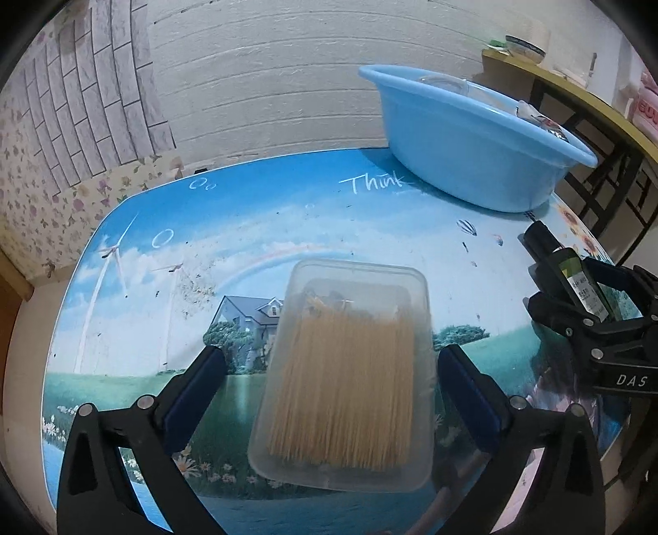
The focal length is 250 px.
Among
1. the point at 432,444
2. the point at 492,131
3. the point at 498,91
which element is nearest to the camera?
the point at 432,444

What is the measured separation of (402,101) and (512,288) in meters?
0.151

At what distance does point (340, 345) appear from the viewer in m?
0.111

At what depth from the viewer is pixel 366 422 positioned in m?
0.088

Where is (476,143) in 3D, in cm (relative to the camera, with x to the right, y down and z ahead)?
(9.7, -8.8, 13.2)

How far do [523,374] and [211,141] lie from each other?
0.760 m

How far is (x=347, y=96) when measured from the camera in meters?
0.529

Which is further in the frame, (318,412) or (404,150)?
(404,150)

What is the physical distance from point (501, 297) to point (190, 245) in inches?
8.40

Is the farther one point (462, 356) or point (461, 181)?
point (461, 181)

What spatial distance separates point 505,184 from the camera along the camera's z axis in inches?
5.87

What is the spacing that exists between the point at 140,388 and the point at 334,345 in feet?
0.357

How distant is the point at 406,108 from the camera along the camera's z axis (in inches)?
5.92

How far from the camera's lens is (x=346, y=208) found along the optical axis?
0.183 metres

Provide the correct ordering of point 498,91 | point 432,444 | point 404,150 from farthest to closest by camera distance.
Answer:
point 498,91, point 404,150, point 432,444

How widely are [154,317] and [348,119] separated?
2.152 ft

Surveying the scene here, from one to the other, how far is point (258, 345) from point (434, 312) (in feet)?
0.303

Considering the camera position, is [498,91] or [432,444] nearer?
[432,444]

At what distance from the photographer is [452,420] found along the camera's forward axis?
0.297ft

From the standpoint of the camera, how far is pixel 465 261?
15.0 cm

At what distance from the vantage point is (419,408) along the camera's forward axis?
0.093m

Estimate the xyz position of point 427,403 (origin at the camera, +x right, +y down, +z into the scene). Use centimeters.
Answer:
(4.2, 5.6, 9.5)

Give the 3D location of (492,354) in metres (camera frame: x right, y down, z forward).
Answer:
(0.086, 0.042, 0.109)
